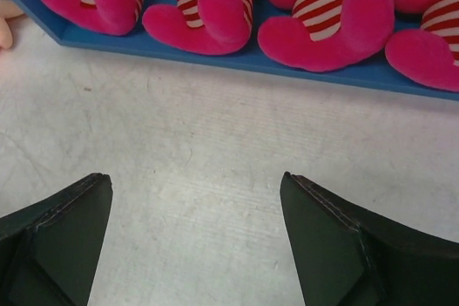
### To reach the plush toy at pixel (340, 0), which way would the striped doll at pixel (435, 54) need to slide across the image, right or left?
Left.

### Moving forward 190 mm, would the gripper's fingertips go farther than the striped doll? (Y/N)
Y.

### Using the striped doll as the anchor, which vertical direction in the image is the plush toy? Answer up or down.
Up.

